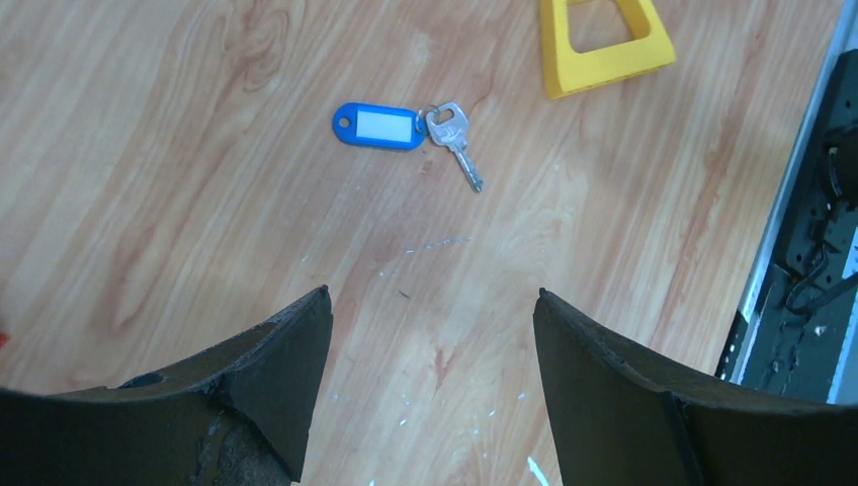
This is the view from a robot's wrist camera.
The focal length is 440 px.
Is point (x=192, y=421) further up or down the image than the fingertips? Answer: down
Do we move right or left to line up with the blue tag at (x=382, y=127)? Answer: left
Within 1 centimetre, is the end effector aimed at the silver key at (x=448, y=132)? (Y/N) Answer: N
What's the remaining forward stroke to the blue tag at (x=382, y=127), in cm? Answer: 11.3 centimetres
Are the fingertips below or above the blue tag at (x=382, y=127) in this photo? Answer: below
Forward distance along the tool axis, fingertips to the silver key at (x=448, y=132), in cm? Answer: 12.3 centimetres
